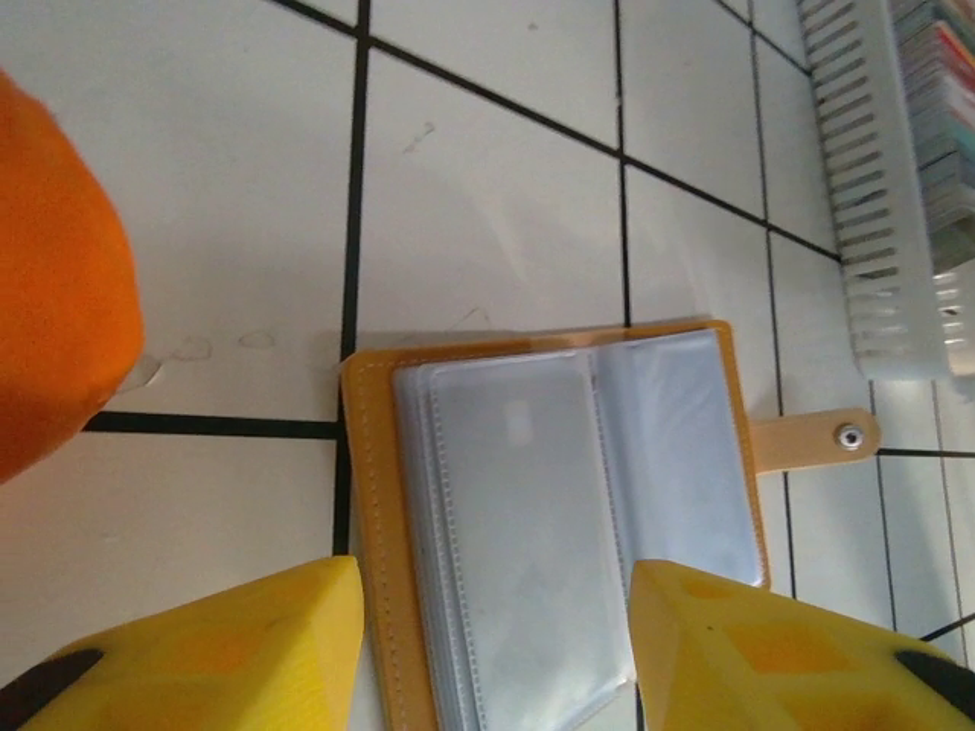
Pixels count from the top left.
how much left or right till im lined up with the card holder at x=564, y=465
Right: 20 millimeters
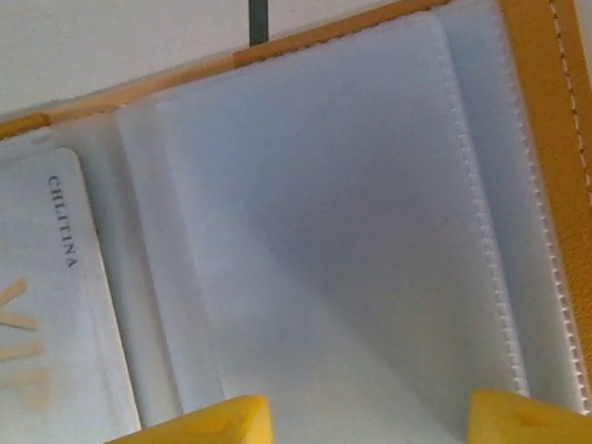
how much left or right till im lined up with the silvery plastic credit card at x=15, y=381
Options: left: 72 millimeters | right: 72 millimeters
left: 72 millimeters
